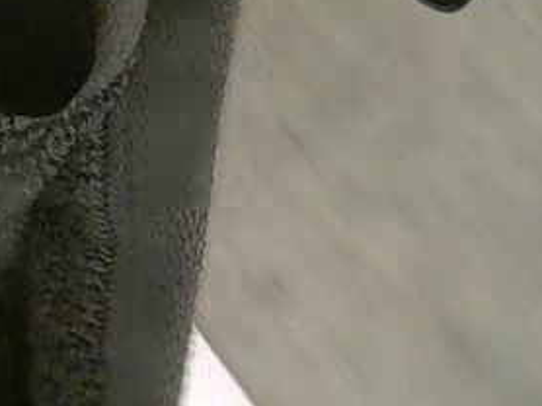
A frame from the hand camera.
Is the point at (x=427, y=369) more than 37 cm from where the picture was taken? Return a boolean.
true
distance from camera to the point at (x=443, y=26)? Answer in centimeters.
59.1 cm
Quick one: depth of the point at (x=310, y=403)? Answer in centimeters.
62.2 cm
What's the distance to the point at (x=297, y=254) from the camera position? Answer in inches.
24.7 in
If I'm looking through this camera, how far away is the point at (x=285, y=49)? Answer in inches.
24.9 in
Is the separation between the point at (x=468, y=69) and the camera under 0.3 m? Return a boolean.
false
